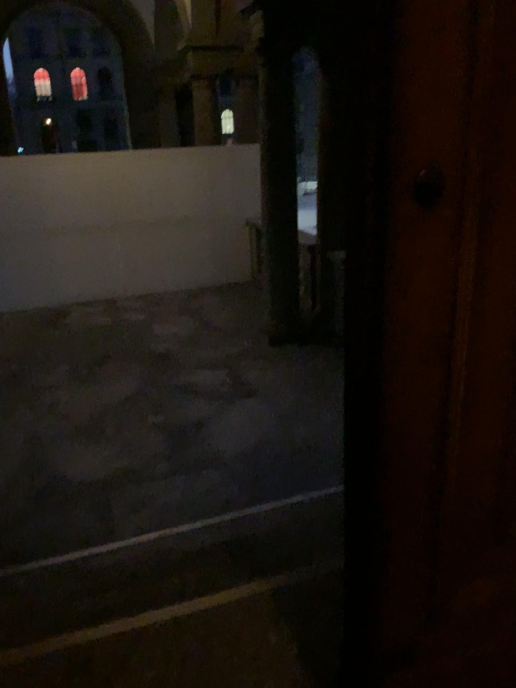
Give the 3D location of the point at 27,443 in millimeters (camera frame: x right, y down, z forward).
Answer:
(-1877, 873, 4676)

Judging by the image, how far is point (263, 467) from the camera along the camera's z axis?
13.7 ft

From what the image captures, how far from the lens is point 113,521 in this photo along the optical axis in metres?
3.63

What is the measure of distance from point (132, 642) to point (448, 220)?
160 centimetres

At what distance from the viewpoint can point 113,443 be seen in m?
4.63

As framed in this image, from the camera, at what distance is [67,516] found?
3.72 meters

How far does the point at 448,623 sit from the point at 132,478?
3040 millimetres

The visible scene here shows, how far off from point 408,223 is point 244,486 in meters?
3.17

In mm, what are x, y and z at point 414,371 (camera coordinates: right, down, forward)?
(315, 69, 1148)

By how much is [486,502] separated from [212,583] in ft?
3.97

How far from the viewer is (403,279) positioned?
107 cm

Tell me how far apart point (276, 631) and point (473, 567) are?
752 mm

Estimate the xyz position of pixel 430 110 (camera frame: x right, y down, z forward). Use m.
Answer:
(0.30, -0.39, 0.98)

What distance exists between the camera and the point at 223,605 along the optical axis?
6.49ft

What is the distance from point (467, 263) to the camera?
1.10 metres

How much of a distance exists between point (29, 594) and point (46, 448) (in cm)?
225

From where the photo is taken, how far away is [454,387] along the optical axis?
1.18 m

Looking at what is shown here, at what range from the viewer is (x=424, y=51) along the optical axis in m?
0.94
